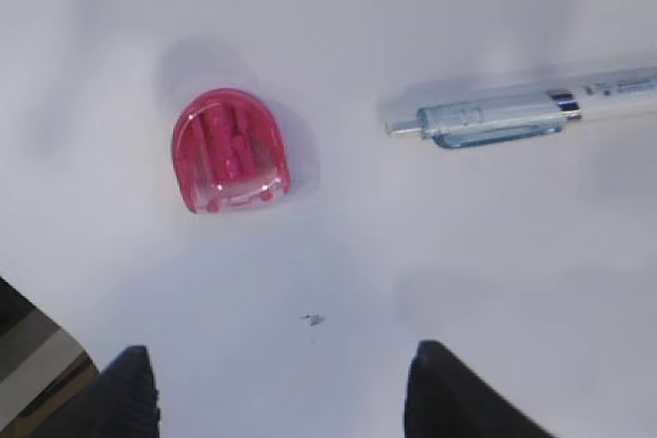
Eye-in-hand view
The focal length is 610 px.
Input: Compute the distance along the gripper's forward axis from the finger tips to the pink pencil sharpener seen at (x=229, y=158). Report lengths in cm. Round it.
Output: About 9 cm.
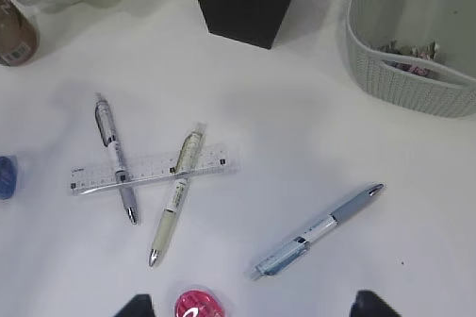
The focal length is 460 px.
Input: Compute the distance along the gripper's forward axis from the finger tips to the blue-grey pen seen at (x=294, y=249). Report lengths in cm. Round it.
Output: About 26 cm.
